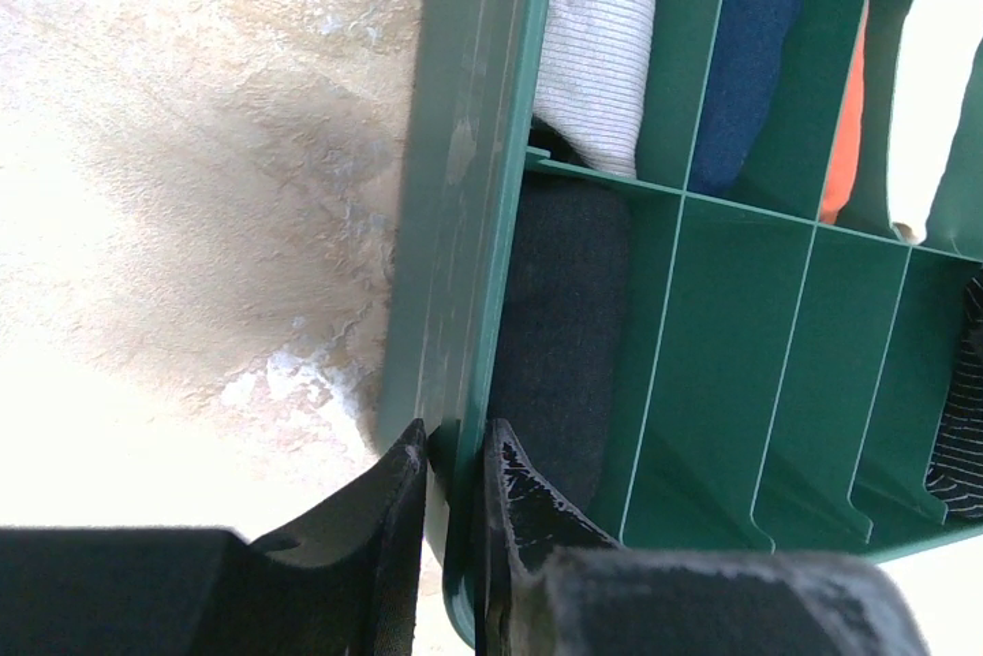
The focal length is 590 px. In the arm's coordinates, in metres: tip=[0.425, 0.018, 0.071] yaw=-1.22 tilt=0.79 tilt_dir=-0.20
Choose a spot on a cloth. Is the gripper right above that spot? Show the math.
Cloth: pixel (597, 30)
Spot straight below the gripper: (400, 386)
Offset right in the picture ~ 0.039 m
Offset up in the picture ~ 0.102 m
Picture right, in the arm's axes = (cos(yaw), sin(yaw)) = (cos(-1.22), sin(-1.22)) = (0.344, -0.939)
Picture up, in the arm's axes = (-sin(yaw), cos(yaw)) = (0.939, 0.344)
Move = offset right * picture right + offset up * picture up = 0.039 * (0.344, -0.939) + 0.102 * (0.939, 0.344) = (0.109, -0.002) m
Target = tip + move = (0.425, 0.018) + (0.109, -0.002) = (0.534, 0.016) m
Length of the move = sqrt(0.109**2 + (-0.002)**2) = 0.109 m
Lined up (within 0.02 m)? 0.109 >= 0.02, so no
